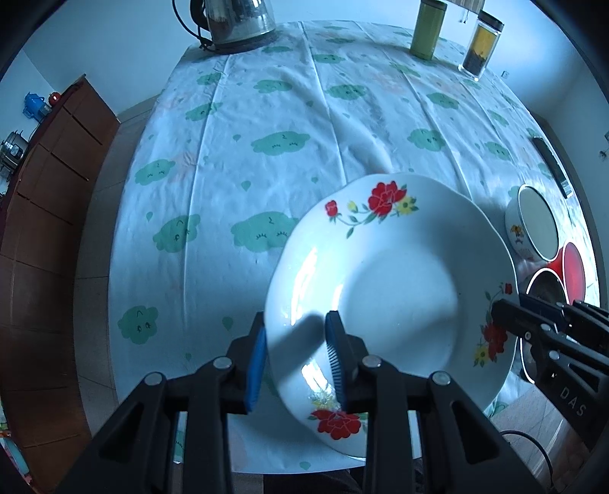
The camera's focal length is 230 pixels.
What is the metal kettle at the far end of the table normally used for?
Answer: It is normally used for boiling water.
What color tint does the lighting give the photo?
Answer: A cool, bluish tint
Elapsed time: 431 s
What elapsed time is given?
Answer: 431 s
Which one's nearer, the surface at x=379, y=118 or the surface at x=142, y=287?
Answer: surface at x=142, y=287
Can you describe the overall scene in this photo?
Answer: A black robotic gripper is positioned at a large white plate decorated with red flowers, above a table covered with a pale cloth printed with green clouds. A kettle and two tall containers stand at the far end of the table, and several cups are grouped on the right. A brown wooden cabinet is visible on the left.
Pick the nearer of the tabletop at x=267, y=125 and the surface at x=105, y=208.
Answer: tabletop at x=267, y=125
